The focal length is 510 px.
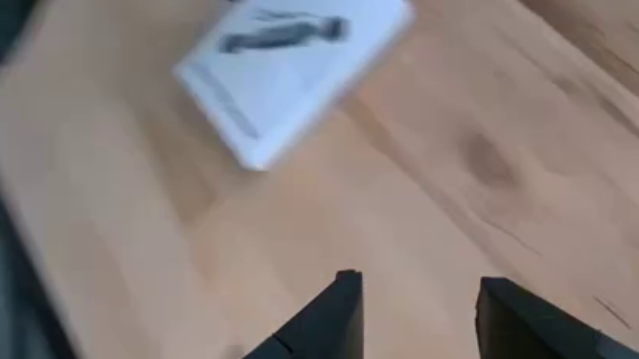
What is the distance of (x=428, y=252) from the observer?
23.2 cm

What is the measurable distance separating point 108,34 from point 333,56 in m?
0.183

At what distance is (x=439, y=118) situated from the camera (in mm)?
244

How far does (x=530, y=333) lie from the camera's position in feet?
0.233

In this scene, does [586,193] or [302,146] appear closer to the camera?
[586,193]

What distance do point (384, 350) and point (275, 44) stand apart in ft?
0.578

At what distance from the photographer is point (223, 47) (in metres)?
0.310

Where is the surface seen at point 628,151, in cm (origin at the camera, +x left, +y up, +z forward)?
(-13.2, 1.2, 20.1)

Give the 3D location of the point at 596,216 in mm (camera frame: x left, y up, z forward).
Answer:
(-118, -16, 201)

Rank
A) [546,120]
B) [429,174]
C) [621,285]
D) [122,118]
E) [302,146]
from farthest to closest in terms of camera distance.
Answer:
[122,118], [302,146], [429,174], [546,120], [621,285]

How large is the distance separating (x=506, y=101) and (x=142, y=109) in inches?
8.93

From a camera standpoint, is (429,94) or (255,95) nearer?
(429,94)

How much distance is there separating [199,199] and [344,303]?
22.5 centimetres

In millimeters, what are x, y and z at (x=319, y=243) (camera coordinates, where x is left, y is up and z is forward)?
(-1, -33, 259)

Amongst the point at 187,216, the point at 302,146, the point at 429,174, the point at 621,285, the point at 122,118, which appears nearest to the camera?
the point at 621,285

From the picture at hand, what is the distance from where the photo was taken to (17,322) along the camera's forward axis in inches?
13.64

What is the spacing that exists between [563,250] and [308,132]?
143mm

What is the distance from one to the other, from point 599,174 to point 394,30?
12.7 centimetres

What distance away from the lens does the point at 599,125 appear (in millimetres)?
209

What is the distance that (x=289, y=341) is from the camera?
7.3 cm

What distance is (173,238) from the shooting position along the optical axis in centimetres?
30.3

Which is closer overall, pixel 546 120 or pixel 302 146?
pixel 546 120

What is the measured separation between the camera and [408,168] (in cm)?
24.6
